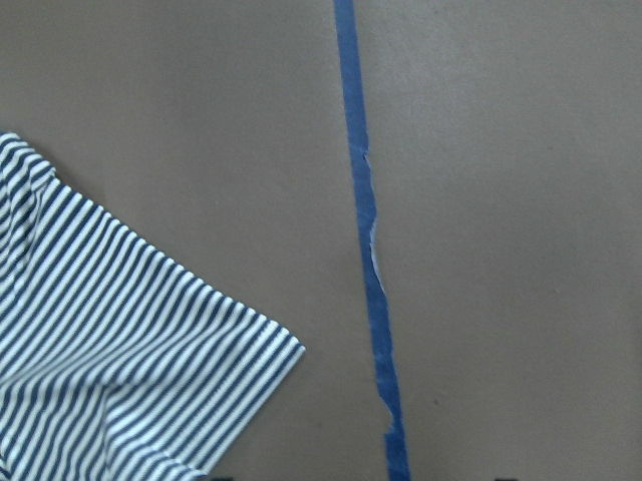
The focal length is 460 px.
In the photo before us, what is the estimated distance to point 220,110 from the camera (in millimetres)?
245

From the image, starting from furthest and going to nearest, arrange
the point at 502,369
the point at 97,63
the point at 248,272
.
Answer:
the point at 97,63
the point at 248,272
the point at 502,369

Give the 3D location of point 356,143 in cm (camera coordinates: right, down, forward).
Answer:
(1.7, -4.8, 23.3)

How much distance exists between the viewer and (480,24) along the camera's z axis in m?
0.231

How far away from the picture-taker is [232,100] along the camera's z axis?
0.804 feet

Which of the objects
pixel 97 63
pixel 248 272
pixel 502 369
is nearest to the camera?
pixel 502 369

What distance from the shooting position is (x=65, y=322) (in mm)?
242

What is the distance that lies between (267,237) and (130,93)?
11.2 cm

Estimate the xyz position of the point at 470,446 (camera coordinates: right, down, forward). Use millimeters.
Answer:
(68, 94, 211)

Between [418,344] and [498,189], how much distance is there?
0.271ft

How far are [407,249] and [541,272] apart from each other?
0.202ft

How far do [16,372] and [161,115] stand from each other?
153mm

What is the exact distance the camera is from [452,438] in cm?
21.2

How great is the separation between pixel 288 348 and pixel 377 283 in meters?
0.054

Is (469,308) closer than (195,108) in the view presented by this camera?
Yes

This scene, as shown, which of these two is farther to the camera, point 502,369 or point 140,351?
point 140,351

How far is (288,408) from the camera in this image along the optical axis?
8.82 inches

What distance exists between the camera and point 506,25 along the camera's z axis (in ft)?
0.753

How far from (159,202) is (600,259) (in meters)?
0.217

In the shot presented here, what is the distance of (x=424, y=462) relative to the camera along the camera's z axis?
213mm

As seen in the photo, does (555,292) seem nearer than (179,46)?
Yes

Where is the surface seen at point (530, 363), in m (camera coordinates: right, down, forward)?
(0.095, 0.057, 0.211)

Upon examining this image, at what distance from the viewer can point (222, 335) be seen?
0.231 metres
